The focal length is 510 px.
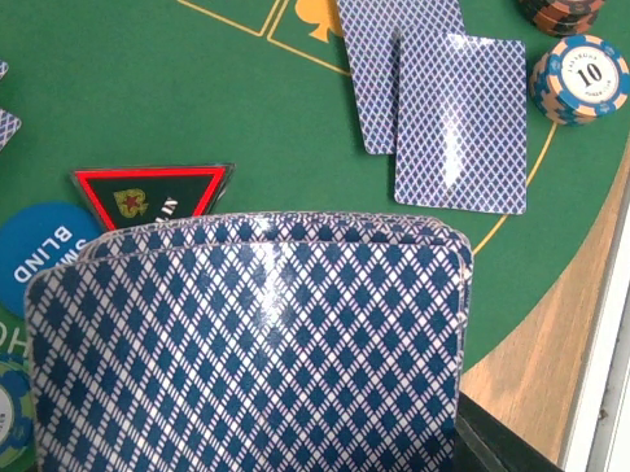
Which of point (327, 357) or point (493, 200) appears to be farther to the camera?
point (493, 200)

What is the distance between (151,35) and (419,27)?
123 mm

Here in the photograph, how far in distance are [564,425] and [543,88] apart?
0.493 ft

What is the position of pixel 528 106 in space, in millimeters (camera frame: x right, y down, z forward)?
(101, -61, 246)

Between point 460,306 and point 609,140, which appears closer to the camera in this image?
point 460,306

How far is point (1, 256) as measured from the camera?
19.5 cm

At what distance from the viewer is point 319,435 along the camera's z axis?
6.9cm

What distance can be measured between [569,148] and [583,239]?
0.044 meters

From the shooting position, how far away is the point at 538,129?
0.807ft

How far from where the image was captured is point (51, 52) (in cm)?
21.5

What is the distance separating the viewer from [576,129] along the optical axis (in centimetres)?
25.0

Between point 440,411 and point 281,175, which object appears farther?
point 281,175

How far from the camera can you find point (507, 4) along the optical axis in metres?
0.255

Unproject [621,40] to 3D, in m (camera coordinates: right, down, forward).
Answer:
(0.154, -0.098, 0.262)

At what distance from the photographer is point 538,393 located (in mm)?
226

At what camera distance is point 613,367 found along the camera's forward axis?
237 mm

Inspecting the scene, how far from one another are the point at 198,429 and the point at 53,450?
18 millimetres

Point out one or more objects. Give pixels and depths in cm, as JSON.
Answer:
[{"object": "triangle marker", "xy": [152, 192], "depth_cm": 20.2}, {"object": "blind disc", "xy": [29, 261], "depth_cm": 19.5}, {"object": "mat", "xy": [262, 112], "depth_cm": 22.6}]
